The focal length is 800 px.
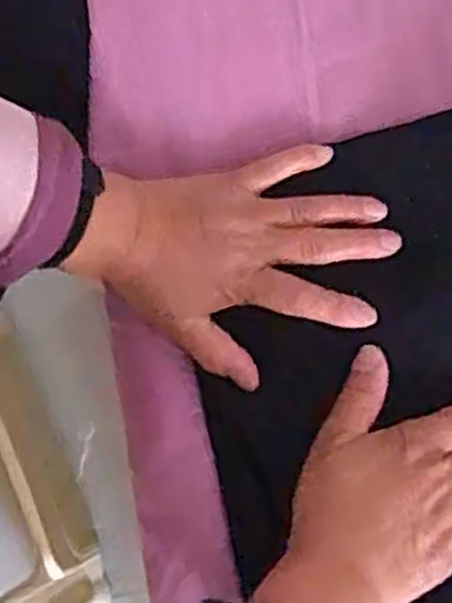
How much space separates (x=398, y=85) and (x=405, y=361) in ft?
0.55

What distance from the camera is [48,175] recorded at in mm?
386

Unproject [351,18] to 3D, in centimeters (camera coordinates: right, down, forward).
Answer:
(7.8, -17.5, 47.8)

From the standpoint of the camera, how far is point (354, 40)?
477 millimetres

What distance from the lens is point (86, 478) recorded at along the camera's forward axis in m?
0.96

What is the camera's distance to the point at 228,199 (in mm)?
473

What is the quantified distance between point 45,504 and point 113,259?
0.56 meters

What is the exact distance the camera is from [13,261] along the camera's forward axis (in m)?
0.41

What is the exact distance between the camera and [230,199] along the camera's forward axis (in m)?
0.47

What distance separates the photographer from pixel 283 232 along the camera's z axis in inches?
18.64

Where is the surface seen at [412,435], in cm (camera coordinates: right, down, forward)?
(10.0, 6.9, 45.5)

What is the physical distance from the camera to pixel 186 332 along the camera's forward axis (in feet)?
1.54

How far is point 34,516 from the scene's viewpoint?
3.019ft

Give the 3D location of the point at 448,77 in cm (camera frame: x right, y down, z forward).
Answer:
(13.4, -13.4, 46.8)
